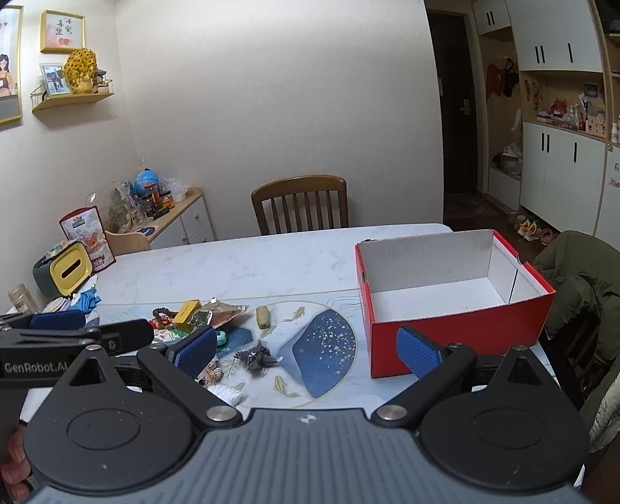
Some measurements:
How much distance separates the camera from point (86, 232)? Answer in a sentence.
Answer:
The z-distance from the camera to point (86, 232) is 79 cm.
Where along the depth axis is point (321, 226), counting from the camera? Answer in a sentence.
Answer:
The z-distance from the camera to point (321, 226) is 144 cm.
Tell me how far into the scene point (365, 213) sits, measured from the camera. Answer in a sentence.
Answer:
Seen from the camera, point (365, 213) lies at a depth of 151 cm.
